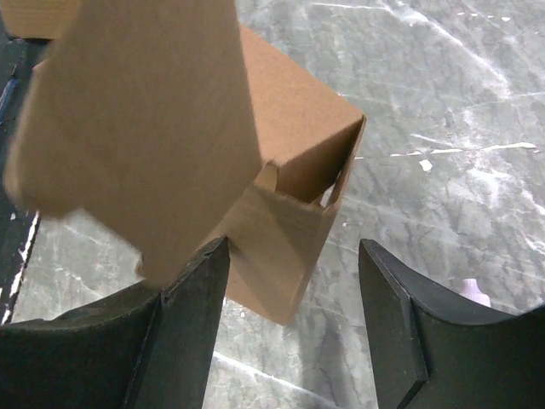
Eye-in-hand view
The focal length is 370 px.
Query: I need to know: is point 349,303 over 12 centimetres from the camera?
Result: yes
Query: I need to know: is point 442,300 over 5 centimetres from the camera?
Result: yes
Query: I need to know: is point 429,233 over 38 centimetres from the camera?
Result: no
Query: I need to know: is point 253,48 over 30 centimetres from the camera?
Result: no
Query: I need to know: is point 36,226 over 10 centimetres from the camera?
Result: yes
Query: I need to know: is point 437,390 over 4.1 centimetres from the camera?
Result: yes
